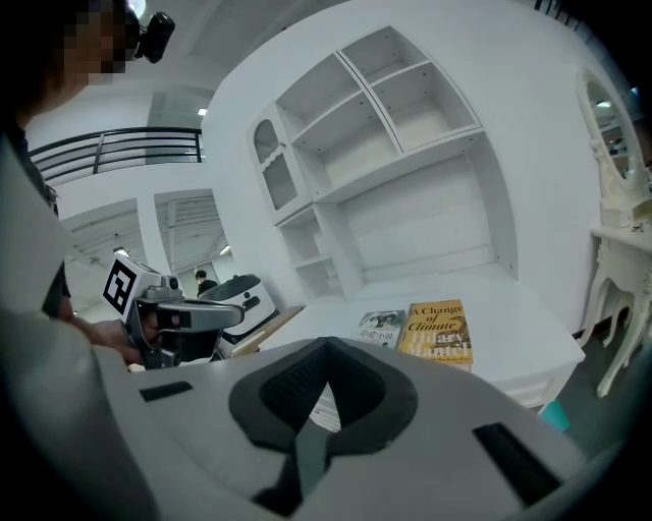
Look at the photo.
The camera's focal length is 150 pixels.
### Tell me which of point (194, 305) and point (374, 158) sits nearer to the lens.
Should be point (194, 305).

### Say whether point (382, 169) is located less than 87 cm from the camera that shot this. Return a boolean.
true

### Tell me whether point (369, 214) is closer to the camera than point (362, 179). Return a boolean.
false

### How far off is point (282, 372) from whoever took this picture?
The camera is 6.1 cm from point (282, 372).

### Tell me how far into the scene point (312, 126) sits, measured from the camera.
I'd say 55.0 cm.

